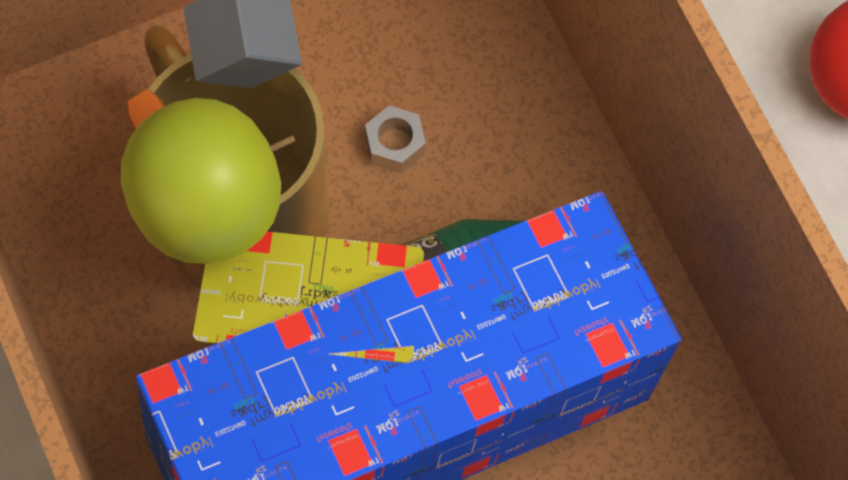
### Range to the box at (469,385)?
785 millimetres

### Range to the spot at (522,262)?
807 millimetres

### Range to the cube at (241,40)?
817 millimetres

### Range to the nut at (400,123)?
951 millimetres

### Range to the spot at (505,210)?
945 millimetres

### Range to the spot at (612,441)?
907 millimetres

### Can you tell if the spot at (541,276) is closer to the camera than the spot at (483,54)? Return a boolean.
True

